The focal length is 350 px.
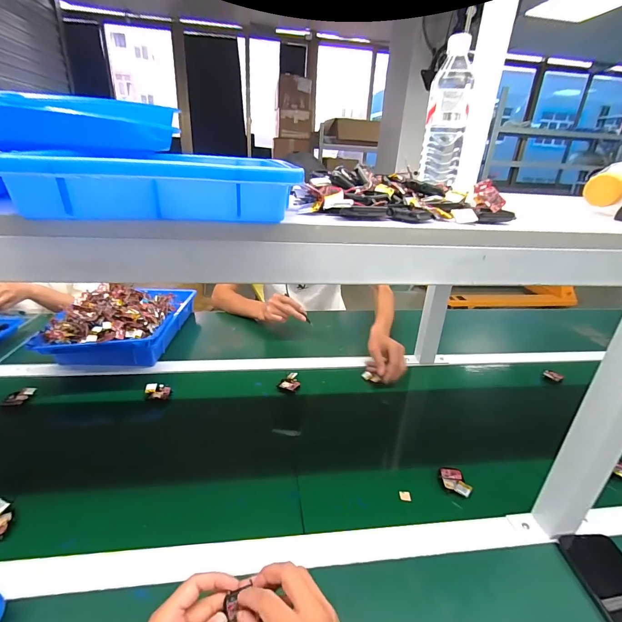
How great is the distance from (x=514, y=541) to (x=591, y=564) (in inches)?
3.38

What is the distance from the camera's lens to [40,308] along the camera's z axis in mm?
1012

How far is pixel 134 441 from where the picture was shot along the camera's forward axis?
2.875 feet

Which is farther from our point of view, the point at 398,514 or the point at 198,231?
the point at 398,514

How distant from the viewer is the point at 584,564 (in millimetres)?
437

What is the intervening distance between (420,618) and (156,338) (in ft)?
2.153

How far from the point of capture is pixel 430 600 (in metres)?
0.405

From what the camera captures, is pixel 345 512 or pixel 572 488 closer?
pixel 572 488

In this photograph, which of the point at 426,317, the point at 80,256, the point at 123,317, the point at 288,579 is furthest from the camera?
the point at 426,317

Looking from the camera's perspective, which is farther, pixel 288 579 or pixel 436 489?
pixel 436 489

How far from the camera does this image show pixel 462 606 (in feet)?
1.310

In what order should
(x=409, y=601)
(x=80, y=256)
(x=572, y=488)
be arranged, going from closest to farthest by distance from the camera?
1. (x=80, y=256)
2. (x=409, y=601)
3. (x=572, y=488)

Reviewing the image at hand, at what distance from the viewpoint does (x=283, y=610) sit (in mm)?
305

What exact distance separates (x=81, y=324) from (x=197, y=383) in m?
0.266

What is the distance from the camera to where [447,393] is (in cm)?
91.2

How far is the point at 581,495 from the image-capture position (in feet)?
1.449

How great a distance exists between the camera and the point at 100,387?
775 millimetres

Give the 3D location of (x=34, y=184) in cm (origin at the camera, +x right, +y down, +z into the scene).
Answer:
(-18.8, -8.6, 23.6)

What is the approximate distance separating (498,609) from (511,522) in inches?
5.09

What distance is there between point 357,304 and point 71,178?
2.101 m

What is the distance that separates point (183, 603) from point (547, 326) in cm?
136.1

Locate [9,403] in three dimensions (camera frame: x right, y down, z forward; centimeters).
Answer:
(-57.3, 17.5, 65.9)

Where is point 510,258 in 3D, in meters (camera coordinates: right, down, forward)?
(0.193, -0.051, 0.336)
